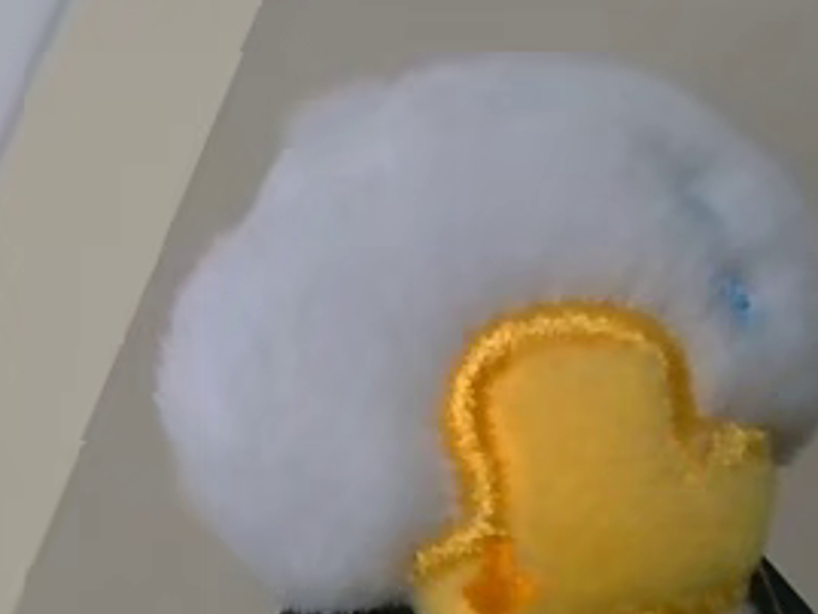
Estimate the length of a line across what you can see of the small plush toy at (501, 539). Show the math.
Real size ≈ 3.3 cm
Edges: (174, 449), (748, 608)
Size in pixels = √((748 - 174)² + (608 - 449)²) = 596 px
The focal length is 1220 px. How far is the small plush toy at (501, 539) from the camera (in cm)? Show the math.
Depth = focal length · real size / size in pixels = 1220 · 3.3 / 596 = 6.8 cm
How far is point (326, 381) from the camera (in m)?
0.066
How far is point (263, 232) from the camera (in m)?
0.070
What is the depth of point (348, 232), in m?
0.067
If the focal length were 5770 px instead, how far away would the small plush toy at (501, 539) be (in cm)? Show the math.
Depth = focal length · real size / size in pixels = 5770 · 3.3 / 596 = 31.9 cm
